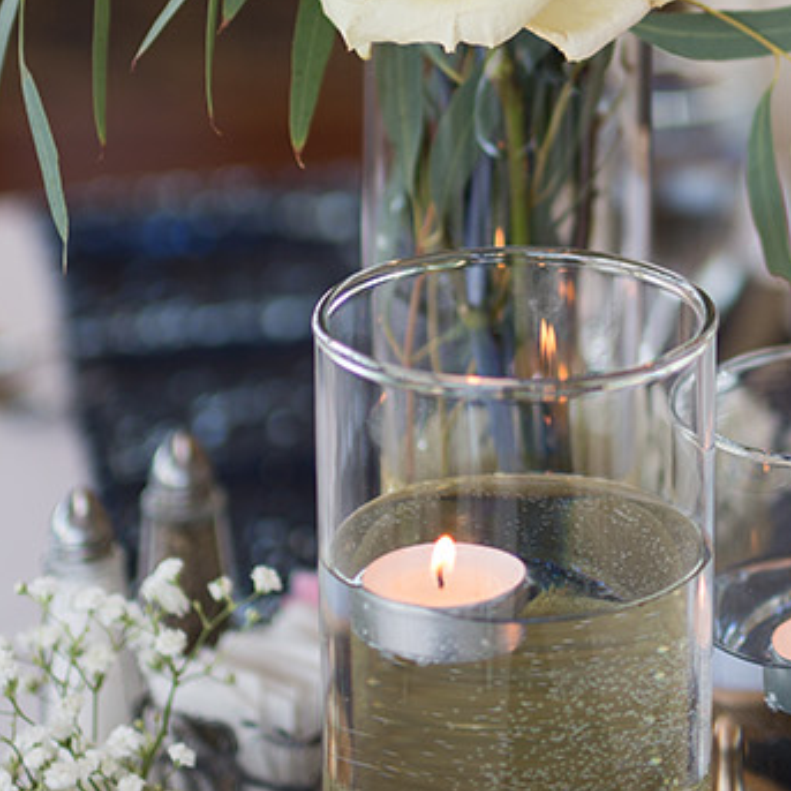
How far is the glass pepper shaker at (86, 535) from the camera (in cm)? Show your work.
Endpoints: (84, 488), (84, 588)
Actual span ~ 3.1 cm
Apparent span = 588 - 488 = 100 px
Focal length ~ 3120 px
Distance from the camera = focal length * actual span / apparent span = 3120 * 3.1 / 100 = 96.7 cm
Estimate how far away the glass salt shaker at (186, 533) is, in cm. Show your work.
Endpoints: (193, 436), (186, 592)
Actual span ~ 5.0 cm
Apparent span = sqrt((193 - 186)**2 + (592 - 436)**2) = 156 px
Distance from the camera = focal length * actual span / apparent span = 3120 * 5.0 / 156 = 100.0 cm
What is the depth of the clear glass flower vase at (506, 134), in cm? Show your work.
Endpoints: (363, 143), (651, 143)
Actual span ~ 8.0 cm
Apparent span = 651 - 363 = 288 px
Distance from the camera = focal length * actual span / apparent span = 3120 * 8.0 / 288 = 86.7 cm
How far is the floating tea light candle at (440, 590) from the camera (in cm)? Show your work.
Endpoints: (351, 583), (529, 583)
Actual span ~ 4.3 cm
Apparent span = 529 - 351 = 178 px
Distance from the camera = focal length * actual span / apparent span = 3120 * 4.3 / 178 = 75.4 cm
